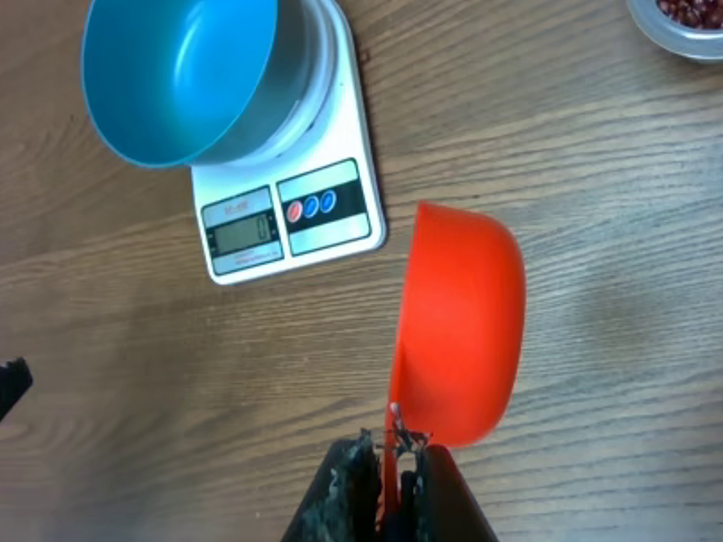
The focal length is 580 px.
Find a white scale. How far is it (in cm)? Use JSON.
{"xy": [289, 203], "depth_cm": 41.6}
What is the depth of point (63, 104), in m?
0.564
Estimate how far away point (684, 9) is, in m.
0.284
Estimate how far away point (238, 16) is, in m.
0.419
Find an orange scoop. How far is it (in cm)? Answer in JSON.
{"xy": [462, 299], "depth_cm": 12.3}
